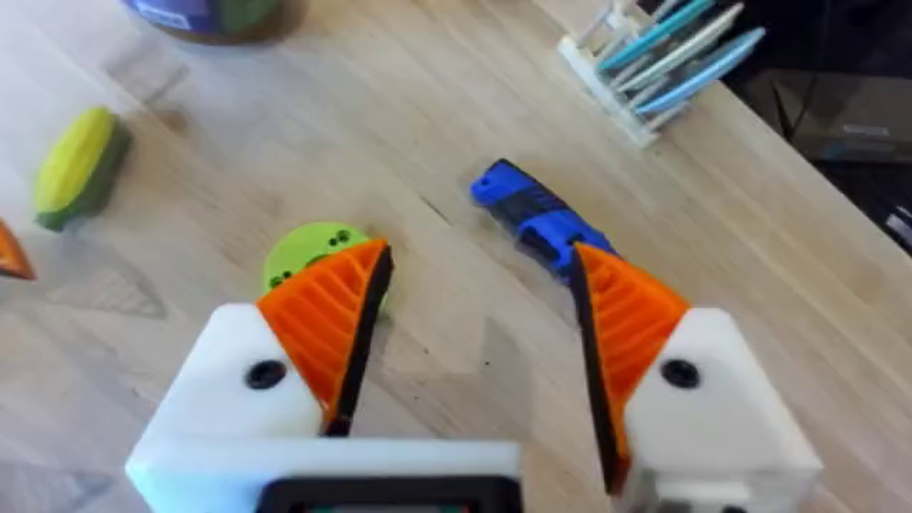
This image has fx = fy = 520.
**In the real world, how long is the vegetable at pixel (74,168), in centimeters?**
Taking its longest dimension, the vegetable at pixel (74,168) measures about 8.8 centimeters.

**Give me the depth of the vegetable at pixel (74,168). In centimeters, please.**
In this image, the depth of the vegetable at pixel (74,168) is roughly 34.0 centimeters.

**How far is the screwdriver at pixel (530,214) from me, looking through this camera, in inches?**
The screwdriver at pixel (530,214) has a depth from the camera of 16.1 inches.

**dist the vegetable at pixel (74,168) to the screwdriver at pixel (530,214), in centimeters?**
The estimated distance from the screwdriver at pixel (530,214) to the vegetable at pixel (74,168) is 31.6 centimeters.

